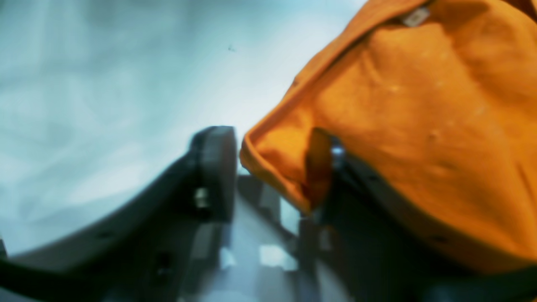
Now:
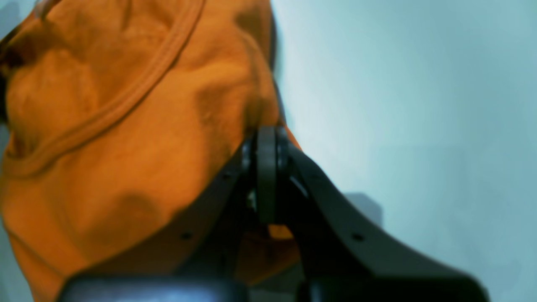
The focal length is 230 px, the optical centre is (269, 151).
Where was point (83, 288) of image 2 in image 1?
on the gripper
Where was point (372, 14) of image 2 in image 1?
out of view
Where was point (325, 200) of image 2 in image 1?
on the gripper
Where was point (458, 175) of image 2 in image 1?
out of view
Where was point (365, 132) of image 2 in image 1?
out of view
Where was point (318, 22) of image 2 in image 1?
out of view
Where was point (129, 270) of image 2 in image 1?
on the gripper
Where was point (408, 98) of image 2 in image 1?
out of view
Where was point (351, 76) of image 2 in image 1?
out of view
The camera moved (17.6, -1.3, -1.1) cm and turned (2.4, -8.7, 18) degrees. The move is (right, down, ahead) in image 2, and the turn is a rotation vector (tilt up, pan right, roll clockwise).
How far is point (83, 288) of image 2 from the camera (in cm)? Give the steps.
Match in image 1: it moves with the camera, so can't triangulate
Depth ≈ 3.6 cm
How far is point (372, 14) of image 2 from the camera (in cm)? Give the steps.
Match in image 1: out of view, so can't triangulate
Depth ≈ 14.7 cm
